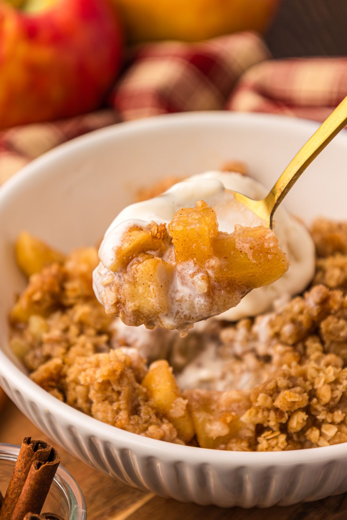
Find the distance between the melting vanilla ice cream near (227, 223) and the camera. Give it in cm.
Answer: ~27.7 centimeters.
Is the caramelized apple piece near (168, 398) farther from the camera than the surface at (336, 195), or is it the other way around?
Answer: The surface at (336, 195).
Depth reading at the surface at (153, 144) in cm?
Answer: ~37.0 centimeters.
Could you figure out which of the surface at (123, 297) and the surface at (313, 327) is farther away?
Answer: The surface at (313, 327).
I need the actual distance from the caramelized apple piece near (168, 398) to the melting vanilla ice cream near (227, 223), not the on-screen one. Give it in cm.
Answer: ~6.0 centimeters.
